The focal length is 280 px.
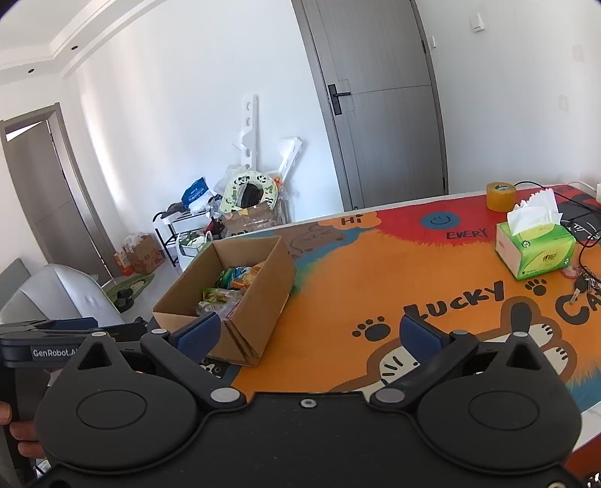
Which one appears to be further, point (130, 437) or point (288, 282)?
point (288, 282)

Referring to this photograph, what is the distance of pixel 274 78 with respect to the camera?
5.722ft

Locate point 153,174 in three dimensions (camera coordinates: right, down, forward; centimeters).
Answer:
(-139.6, -65.9, 219.6)

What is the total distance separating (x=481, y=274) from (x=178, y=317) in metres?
0.473

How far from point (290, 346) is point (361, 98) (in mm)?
1879

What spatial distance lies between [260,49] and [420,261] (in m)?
1.931

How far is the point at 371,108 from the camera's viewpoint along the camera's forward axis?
71.16 inches

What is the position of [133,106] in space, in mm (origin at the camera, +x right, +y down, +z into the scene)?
(-1527, -1233, 1873)

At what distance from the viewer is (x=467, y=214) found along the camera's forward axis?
0.582m

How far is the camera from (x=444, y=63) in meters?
1.348

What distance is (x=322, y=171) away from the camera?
6.808ft

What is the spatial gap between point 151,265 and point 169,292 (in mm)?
2427

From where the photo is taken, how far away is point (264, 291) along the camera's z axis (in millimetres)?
396

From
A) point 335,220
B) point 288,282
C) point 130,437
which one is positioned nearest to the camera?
point 130,437

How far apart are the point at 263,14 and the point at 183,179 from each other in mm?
1514

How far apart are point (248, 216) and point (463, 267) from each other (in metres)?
1.677

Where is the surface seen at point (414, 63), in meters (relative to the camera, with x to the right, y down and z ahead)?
(0.761, -1.323, 1.589)

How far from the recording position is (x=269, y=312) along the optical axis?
400 mm

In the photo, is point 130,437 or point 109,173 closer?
point 130,437

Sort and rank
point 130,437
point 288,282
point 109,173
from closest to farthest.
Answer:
point 130,437 → point 288,282 → point 109,173

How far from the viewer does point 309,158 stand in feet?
6.664

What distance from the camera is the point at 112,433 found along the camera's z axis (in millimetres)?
35

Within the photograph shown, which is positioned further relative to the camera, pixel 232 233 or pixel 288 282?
pixel 232 233
